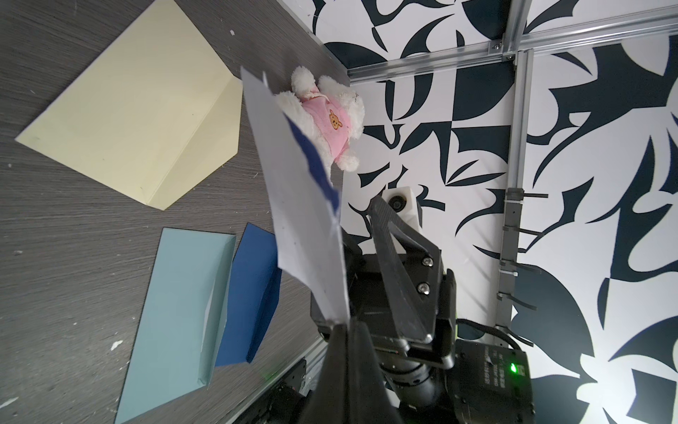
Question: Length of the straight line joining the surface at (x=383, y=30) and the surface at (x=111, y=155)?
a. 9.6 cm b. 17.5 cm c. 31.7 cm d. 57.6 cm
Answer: d

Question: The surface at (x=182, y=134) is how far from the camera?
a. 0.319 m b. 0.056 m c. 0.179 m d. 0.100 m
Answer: a

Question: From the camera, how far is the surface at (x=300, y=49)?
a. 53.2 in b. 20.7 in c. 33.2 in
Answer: b

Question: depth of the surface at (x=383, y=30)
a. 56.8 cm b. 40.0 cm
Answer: a

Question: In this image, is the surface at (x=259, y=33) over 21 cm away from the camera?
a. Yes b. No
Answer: a

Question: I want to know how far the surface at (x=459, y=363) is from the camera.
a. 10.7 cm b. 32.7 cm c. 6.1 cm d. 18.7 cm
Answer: d

